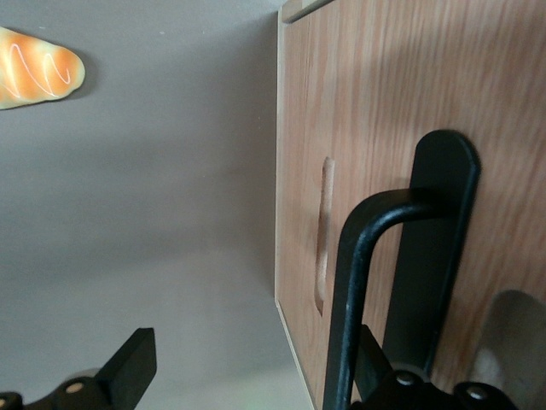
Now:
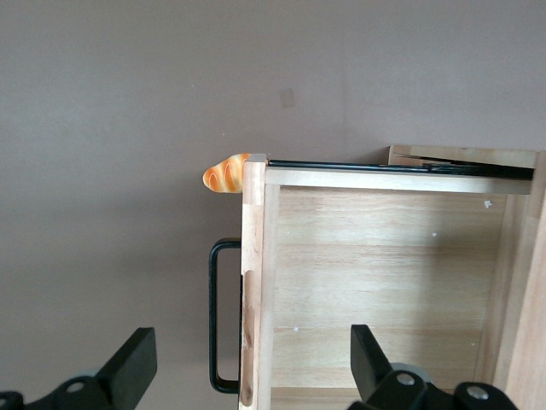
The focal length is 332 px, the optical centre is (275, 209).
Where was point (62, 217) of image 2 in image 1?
out of view
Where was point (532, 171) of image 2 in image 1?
out of view
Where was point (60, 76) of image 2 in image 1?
out of view
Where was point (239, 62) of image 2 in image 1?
out of view
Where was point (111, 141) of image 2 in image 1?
out of view
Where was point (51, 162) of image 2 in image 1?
out of view
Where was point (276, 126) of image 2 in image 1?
out of view
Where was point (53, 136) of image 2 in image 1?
out of view
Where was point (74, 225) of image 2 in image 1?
out of view
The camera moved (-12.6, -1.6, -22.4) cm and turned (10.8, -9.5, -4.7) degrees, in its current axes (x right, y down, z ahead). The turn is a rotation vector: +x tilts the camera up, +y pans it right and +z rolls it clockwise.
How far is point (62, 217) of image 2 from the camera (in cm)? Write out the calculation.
Match in image 1: out of view, so can't triangulate
Depth by eye ≈ 56.9 cm
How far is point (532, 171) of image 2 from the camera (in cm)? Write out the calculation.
Match in image 1: out of view, so can't triangulate
Depth by eye ≈ 26.7 cm
